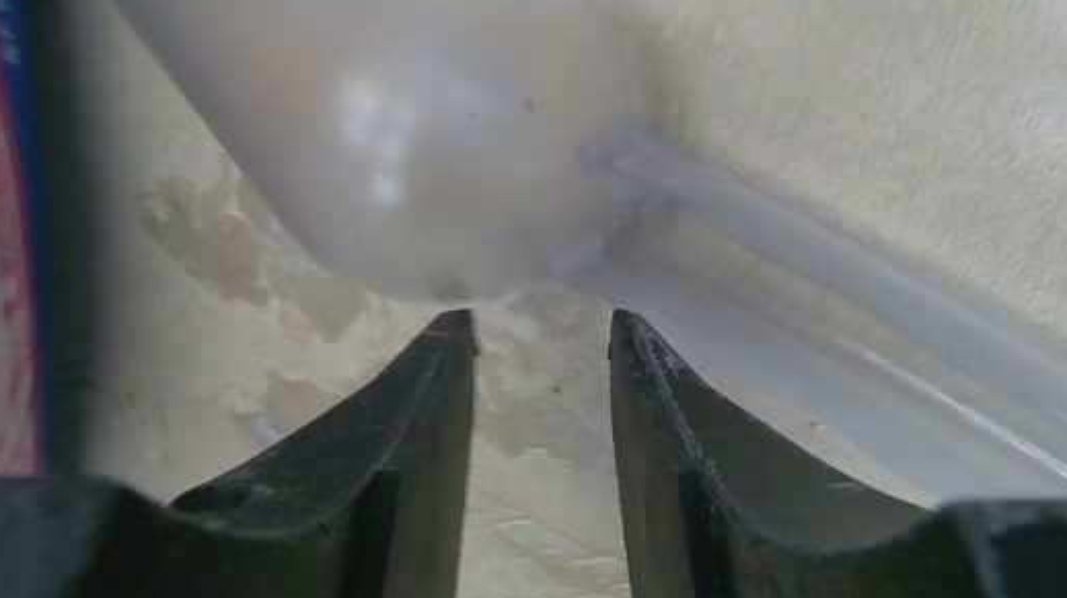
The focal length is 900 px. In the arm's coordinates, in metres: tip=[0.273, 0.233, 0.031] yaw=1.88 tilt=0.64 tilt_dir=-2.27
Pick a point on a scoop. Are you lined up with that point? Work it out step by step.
Scoop: pixel (399, 62)
Going straight down, the gripper lands at: (587, 324)
Error right in the picture ≈ -0.034 m
Error up in the picture ≈ 0.050 m
Picture right, in the arm's axes = (cos(yaw), sin(yaw)) = (cos(1.88), sin(1.88)) = (-0.304, 0.953)
Picture up, in the arm's axes = (-sin(yaw), cos(yaw)) = (-0.953, -0.304)
Move = error right × picture right + error up × picture up = -0.034 × (-0.304, 0.953) + 0.050 × (-0.953, -0.304) = (-0.037, -0.048) m
New position = tip + move = (0.273, 0.233) + (-0.037, -0.048) = (0.236, 0.185) m
Length of the move = √((-0.037)² + (-0.048)²) = 0.061 m
Lined up (within 0.02 m)? 0.061 ≥ 0.02, so no
